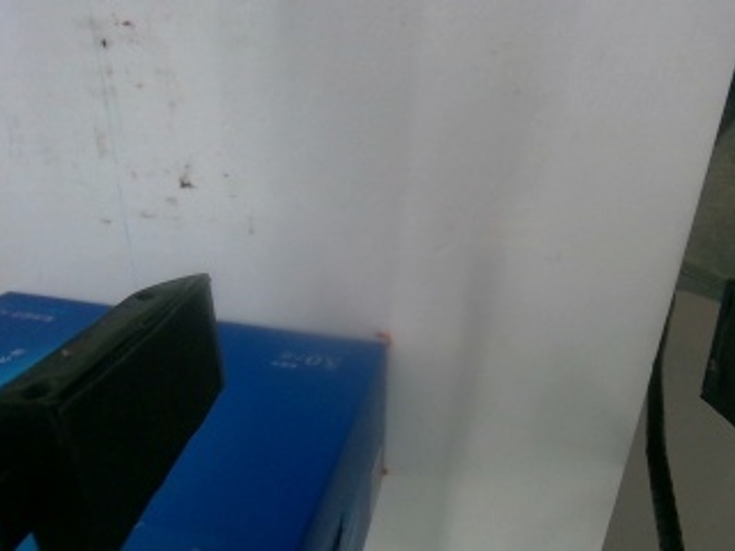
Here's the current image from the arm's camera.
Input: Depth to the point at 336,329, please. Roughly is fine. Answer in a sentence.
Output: The point at 336,329 lies at roughly 11 in from the camera.
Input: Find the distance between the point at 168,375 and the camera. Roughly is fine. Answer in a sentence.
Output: Along the camera's viewing axis, the point at 168,375 is 3 in out.
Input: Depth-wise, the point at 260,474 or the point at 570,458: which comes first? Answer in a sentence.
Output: Of the point at 260,474 and the point at 570,458, the shallower in depth is the point at 260,474.
